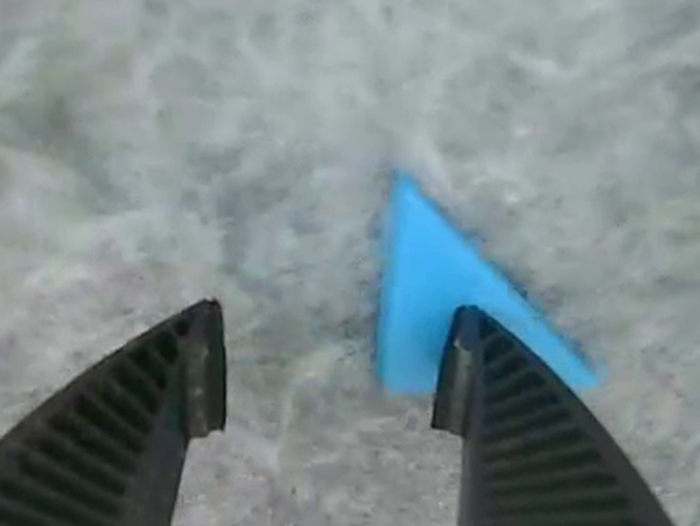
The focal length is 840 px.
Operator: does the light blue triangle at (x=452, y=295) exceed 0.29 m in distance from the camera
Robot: no
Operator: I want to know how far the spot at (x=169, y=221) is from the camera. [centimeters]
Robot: 12.0 cm
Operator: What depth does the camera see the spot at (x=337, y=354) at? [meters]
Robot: 0.139 m
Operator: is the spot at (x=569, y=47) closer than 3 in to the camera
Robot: no
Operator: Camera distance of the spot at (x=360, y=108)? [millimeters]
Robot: 116 mm
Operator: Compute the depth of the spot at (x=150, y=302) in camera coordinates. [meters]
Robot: 0.127 m
